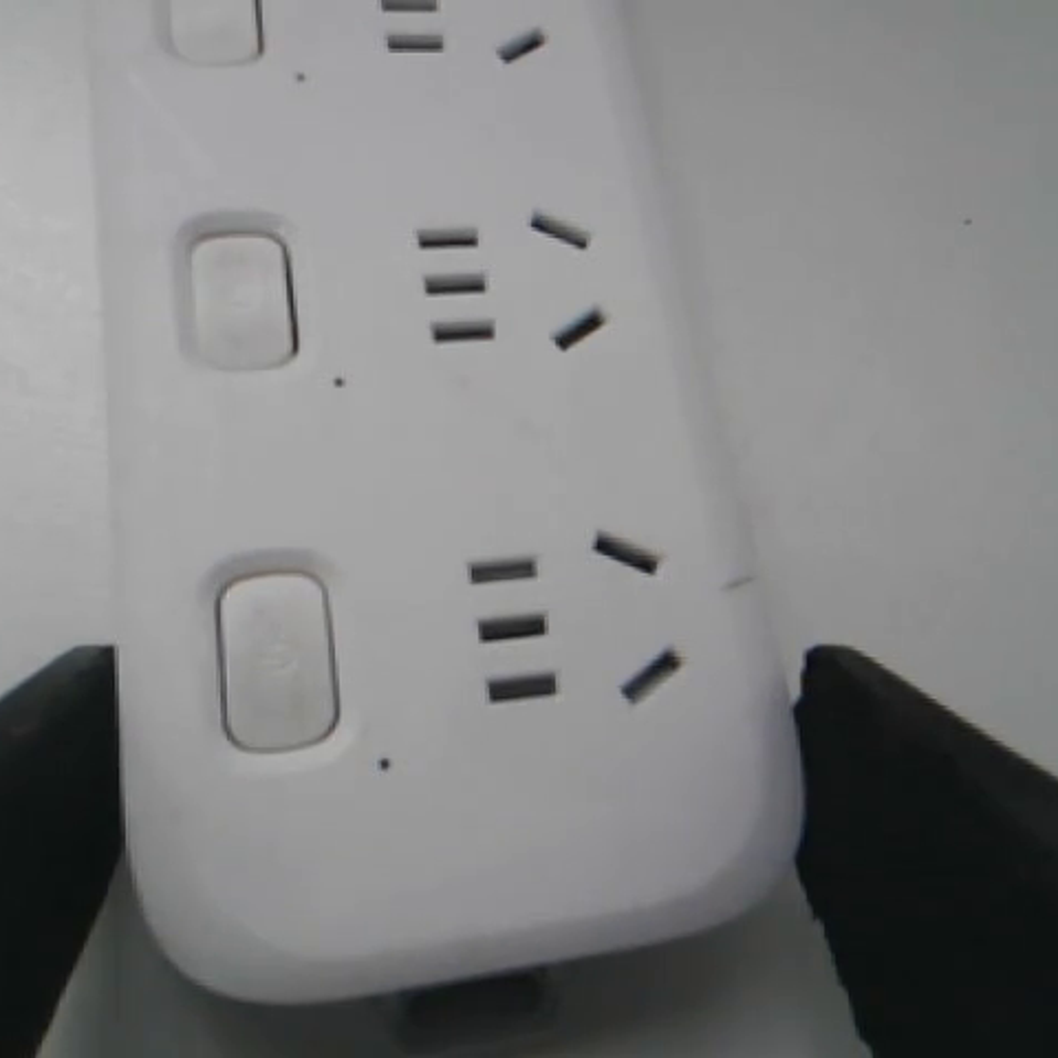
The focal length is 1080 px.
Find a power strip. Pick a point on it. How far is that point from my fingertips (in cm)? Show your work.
Where the fingertips would meet: pixel (471, 769), depth ≈ 12.0 cm
Power strip: pixel (457, 726), depth ≈ 10.9 cm
Forward = object depth − fingertip depth = 10.9 − 12.0 = -1.1 cm
Right of the fingertips ≈ -0.2 cm
Down from the fingertips ≈ -0.7 cm
Distance = √(forward² + right² + down²) = √((-1.1)² + (-0.2)² + (-0.7)²) = 1.3 cm
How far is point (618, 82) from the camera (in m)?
0.14
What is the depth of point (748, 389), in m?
0.16
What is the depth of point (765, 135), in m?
0.18
